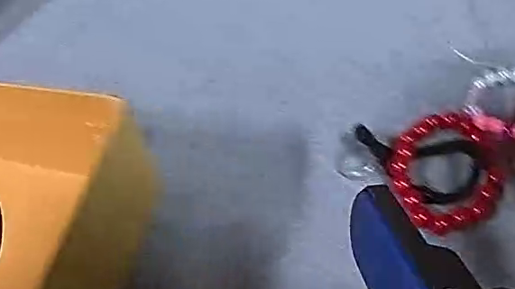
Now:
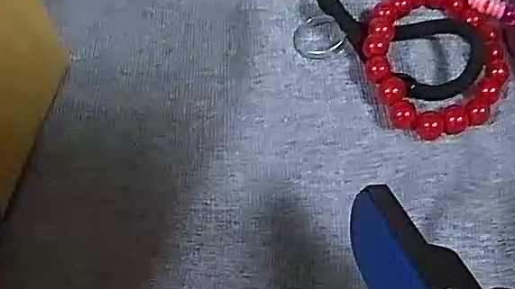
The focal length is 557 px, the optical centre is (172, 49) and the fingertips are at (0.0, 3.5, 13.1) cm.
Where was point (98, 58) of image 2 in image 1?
[180, 187]
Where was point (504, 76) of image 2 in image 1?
[502, 181]
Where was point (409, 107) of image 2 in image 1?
[425, 211]
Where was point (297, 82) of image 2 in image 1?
[338, 199]
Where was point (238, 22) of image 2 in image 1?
[292, 152]
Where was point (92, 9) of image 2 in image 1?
[173, 146]
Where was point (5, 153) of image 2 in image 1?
[114, 268]
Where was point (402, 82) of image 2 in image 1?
[420, 193]
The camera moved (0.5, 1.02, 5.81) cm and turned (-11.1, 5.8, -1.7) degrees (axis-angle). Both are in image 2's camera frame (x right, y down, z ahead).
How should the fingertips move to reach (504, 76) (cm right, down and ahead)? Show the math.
Match in image 1: (502, 181)
Lens distortion: too large to triangulate
Depth by eye ≈ 16.9 cm
Right of the camera ≈ 11.6 cm
Down from the camera ≈ 1.0 cm
From the fingertips = (right, down, depth) - fingertips = (11.6, 1.0, 16.9) - (0.0, 3.5, 13.1) = (11.6, -2.5, 3.8) cm
Would closing now pinch that exact spot? no
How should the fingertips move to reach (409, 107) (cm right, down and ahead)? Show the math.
Match in image 1: (425, 211)
Lens distortion: too large to triangulate
Depth by eye ≈ 16.6 cm
Right of the camera ≈ 7.6 cm
Down from the camera ≈ 1.9 cm
From the fingertips = (right, down, depth) - fingertips = (7.6, 1.9, 16.6) - (0.0, 3.5, 13.1) = (7.6, -1.6, 3.5) cm
Would closing now pinch that exact spot? no
